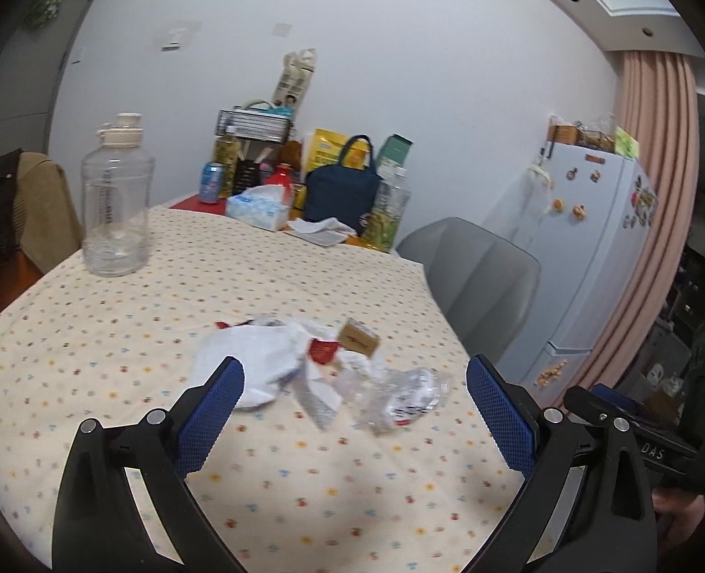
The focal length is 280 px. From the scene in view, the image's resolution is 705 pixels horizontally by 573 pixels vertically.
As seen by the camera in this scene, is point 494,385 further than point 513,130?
No

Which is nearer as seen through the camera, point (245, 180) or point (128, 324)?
point (128, 324)

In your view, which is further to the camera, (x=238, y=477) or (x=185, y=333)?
(x=185, y=333)

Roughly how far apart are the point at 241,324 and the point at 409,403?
209mm

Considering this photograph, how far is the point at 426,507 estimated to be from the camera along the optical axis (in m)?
0.18

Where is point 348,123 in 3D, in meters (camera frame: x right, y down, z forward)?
(-0.016, -0.630, 0.957)

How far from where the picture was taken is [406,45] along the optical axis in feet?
2.66

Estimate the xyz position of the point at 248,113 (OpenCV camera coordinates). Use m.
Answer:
(-0.357, -0.588, 0.775)

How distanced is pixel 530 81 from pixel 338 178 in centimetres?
115.5

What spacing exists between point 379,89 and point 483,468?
3.853 ft

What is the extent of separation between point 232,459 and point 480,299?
0.74 meters

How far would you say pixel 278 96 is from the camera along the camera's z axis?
0.81 meters

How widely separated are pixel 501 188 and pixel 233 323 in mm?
1292

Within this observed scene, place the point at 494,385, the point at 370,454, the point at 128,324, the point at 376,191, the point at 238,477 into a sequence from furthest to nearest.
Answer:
1. the point at 376,191
2. the point at 128,324
3. the point at 370,454
4. the point at 238,477
5. the point at 494,385

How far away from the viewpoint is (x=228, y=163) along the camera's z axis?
2.461ft

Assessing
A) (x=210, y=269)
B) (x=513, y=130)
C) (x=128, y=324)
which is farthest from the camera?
(x=513, y=130)

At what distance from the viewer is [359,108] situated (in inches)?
36.66

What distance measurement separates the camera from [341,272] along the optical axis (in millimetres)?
548

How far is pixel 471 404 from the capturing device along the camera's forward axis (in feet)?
1.02

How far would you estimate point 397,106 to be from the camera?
94.0cm

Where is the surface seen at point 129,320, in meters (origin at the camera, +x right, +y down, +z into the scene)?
(-0.259, 0.041, 0.247)

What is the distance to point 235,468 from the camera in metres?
0.17

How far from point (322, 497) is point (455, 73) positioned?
1361 mm
